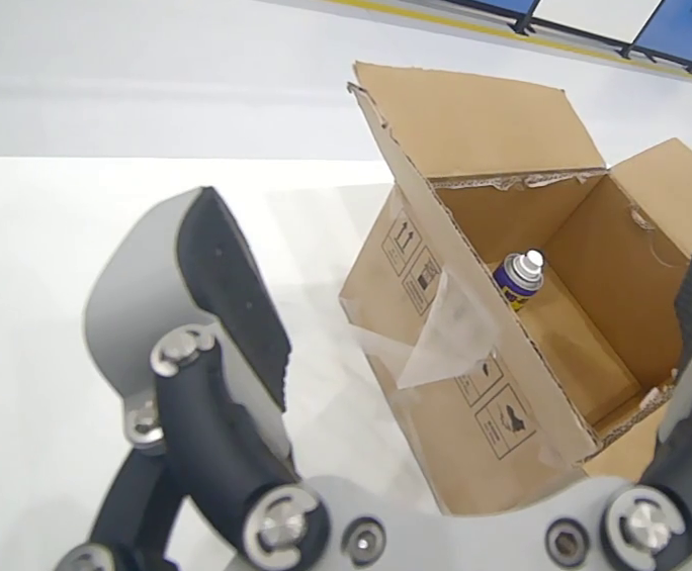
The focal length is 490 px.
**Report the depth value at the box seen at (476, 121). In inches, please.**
Seen from the camera, the box seen at (476, 121) lies at a depth of 17.2 inches.

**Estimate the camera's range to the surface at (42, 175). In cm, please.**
From where the picture was taken, the surface at (42, 175) is about 48.2 centimetres away.

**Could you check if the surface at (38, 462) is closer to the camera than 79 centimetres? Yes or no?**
Yes

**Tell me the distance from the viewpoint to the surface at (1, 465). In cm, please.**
Looking through the camera, the surface at (1, 465) is about 35.4 centimetres away.

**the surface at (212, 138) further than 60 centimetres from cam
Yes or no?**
Yes

